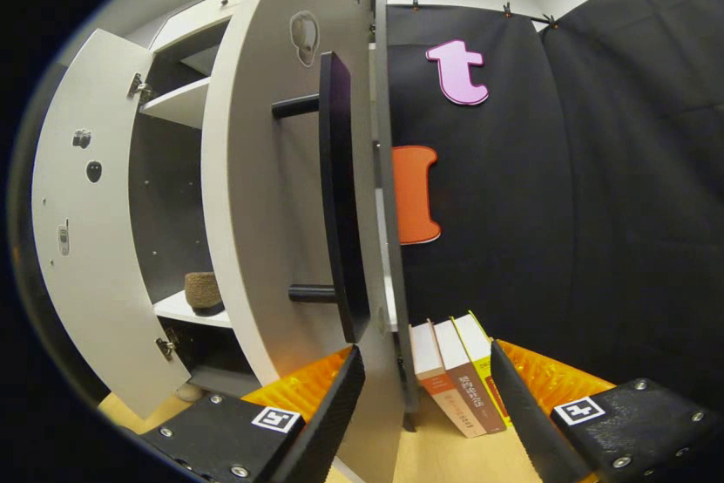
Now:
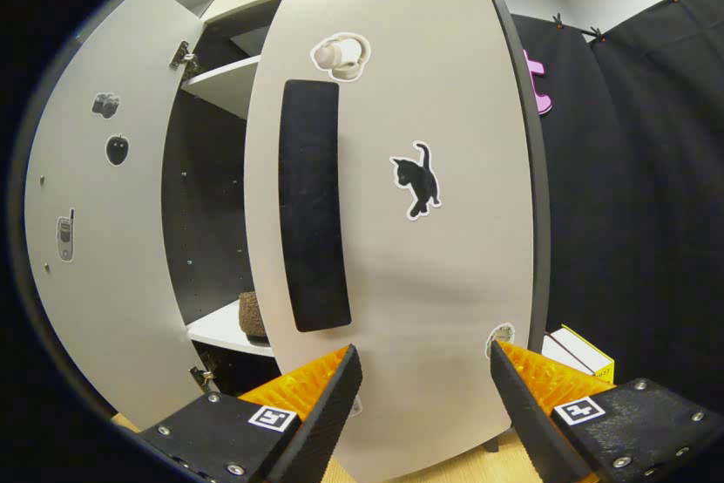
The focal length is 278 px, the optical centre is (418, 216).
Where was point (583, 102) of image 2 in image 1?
[524, 90]
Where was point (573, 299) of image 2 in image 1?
[510, 286]
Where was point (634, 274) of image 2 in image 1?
[579, 262]
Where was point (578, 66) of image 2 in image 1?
[524, 54]
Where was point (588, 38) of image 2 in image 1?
[539, 26]
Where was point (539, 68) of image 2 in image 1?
[477, 58]
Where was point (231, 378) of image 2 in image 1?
[193, 351]
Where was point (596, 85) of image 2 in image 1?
[541, 73]
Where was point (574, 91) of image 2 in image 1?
[515, 79]
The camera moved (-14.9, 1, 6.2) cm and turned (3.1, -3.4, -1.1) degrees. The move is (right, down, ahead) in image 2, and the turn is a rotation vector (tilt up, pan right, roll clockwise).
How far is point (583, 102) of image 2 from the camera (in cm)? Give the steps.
Match in image 1: (524, 90)
Lens distortion: too large to triangulate
Depth ~ 77.3 cm
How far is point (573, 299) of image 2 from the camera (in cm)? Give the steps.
Match in image 1: (510, 286)
Lens distortion: too large to triangulate
Depth ~ 74.4 cm
